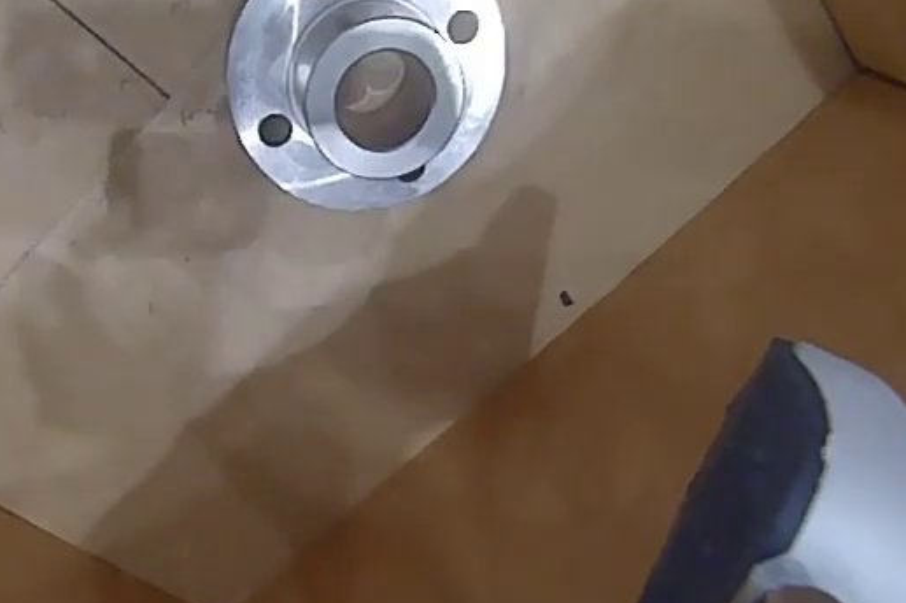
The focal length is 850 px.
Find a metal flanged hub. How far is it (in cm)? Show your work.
Position in the image: (370, 44)
Opposite edges: (228, 66), (503, 66)
Size in the image = 503 - 228 = 275 px
Physical size ~ 5.5 cm
Distance from the camera = focal length * physical size / size in the image = 850 * 5.5 / 275 = 17.0 cm
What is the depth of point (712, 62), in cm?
18.4
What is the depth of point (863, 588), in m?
0.083
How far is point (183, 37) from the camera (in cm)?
16.4
